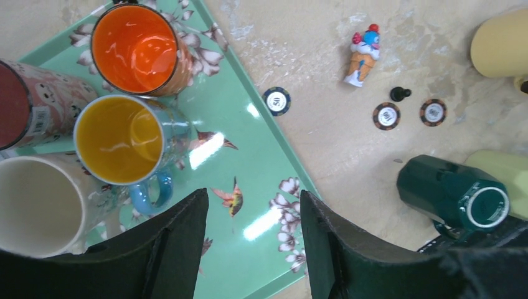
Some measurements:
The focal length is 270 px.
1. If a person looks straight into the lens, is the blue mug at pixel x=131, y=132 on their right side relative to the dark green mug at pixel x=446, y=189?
yes
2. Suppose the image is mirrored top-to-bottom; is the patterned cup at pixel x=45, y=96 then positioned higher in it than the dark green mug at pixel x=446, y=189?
no
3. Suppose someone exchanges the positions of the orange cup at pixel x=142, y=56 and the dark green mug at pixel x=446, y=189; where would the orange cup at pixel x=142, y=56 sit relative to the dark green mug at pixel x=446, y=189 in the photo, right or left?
right
